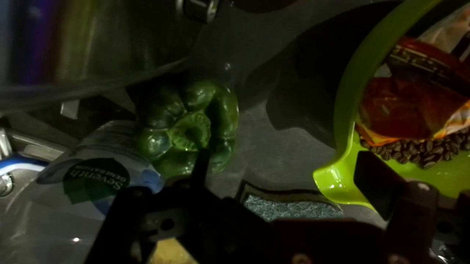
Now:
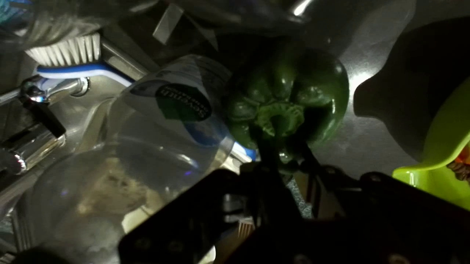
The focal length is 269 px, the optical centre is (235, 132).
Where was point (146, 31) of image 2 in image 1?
[53, 112]
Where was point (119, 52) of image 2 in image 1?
[34, 139]
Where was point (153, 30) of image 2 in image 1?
[60, 109]
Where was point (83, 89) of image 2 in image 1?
[8, 187]
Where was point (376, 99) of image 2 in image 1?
[288, 110]
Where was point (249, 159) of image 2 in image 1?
hidden
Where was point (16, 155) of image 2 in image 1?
out of view
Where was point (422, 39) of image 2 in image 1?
[301, 48]
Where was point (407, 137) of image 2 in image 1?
[329, 135]
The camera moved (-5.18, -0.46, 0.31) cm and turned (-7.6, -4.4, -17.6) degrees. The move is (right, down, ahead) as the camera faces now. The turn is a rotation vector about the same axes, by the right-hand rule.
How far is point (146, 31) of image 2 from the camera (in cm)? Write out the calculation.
Same point in image 1: (53, 112)
Lens distortion: small
With the camera's turn undone = (53, 112) rotated by (7.6, 4.4, 17.6) degrees = (96, 27)
Shift in x = 96 - 146 = -50 px
Pixels from centre = 96 - 235 = -139 px
Depth = (focal length * move right - pixels from centre * move ahead) / shift = (269 * (-5.18) - (-139) * 0.31) / (-50) = (-1393.42 - (-43.09)) / (-50) = -1350.33 / (-50) = 27.0 cm
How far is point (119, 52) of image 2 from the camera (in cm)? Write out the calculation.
Same point in image 1: (34, 139)
Lens distortion: small
With the camera's turn undone = (34, 139) rotated by (7.6, 4.4, 17.6) degrees = (73, 48)
Shift in x = 73 - 119 = -46 px
Pixels from centre = 73 - 235 = -162 px
Depth = (focal length * move right - pixels from centre * move ahead) / shift = (269 * (-5.18) - (-162) * 0.31) / (-46) = (-1393.42 - (-50.22)) / (-46) = -1343.2 / (-46) = 29.2 cm
